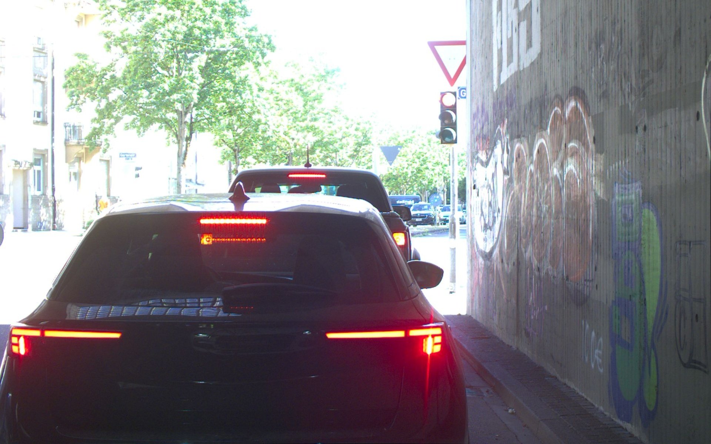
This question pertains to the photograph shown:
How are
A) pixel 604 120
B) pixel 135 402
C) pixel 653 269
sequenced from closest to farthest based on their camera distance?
pixel 135 402, pixel 653 269, pixel 604 120

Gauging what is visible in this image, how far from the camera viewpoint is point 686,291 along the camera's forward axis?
663cm

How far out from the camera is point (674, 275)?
6.87 meters

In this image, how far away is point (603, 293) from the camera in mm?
8575

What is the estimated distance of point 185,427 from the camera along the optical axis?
4377 mm

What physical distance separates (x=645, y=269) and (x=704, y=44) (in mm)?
1693

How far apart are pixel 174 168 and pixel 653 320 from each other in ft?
230

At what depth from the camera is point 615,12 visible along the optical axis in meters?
8.27

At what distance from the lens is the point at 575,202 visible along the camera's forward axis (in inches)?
382

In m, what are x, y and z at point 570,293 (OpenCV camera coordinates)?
(1.69, 0.59, 9.89)

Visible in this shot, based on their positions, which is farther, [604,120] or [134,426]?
[604,120]

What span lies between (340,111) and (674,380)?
7138 cm

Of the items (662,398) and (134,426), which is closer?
(134,426)

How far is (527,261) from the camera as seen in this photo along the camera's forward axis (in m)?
11.8

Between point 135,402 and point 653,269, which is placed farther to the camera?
point 653,269

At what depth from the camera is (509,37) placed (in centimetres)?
1315

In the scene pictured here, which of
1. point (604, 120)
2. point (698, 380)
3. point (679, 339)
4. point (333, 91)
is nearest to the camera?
point (698, 380)

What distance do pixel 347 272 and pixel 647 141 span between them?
3.51 meters

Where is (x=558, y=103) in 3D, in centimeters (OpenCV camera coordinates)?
(167, -92, 1030)

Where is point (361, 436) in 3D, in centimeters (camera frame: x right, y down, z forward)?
(3, 74, 432)

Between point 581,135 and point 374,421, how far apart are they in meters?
5.34

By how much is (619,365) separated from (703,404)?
1.87 meters

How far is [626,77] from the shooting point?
26.2 ft
